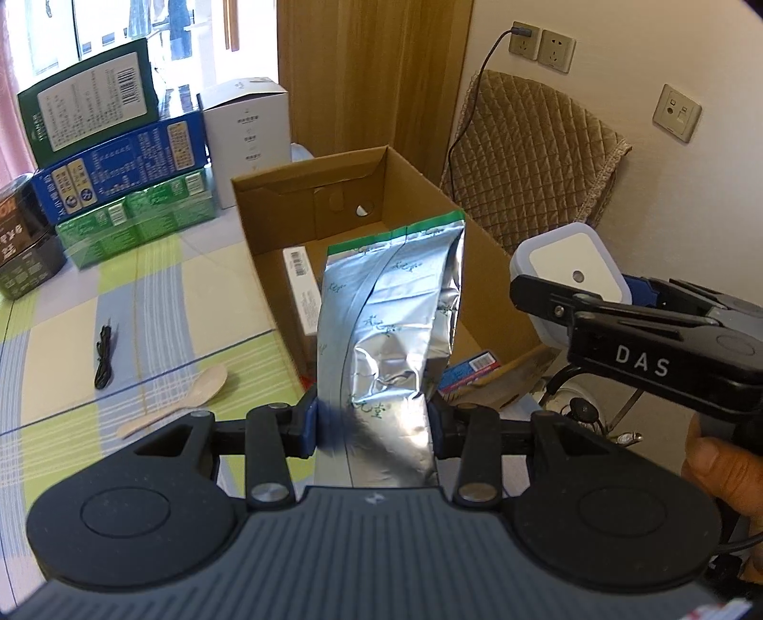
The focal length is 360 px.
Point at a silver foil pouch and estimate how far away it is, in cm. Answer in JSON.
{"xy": [391, 324], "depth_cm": 12.1}
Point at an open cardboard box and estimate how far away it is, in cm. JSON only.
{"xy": [266, 200], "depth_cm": 40.7}
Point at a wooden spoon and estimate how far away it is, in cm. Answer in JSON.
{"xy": [208, 386], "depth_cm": 33.7}
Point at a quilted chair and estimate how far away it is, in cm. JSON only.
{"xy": [534, 157], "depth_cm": 65.3}
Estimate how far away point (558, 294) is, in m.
0.153
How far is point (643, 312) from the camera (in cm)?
10.0
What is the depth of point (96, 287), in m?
0.409
